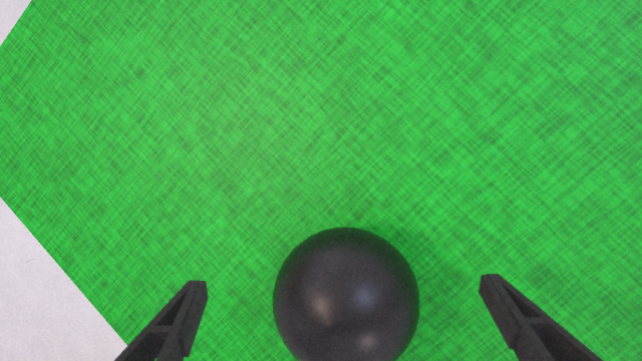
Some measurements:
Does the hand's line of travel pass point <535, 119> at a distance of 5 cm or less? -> no
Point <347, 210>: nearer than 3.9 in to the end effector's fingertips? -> yes
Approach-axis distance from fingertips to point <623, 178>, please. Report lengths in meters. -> Point <623, 178>: 0.04 m.
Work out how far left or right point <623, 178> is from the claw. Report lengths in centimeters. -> Roughly 13 cm to the right.
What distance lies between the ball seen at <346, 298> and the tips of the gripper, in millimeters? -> Around 6 mm to the ball seen at <346, 298>.
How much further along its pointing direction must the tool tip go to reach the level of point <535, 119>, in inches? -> Estimated 2 in.
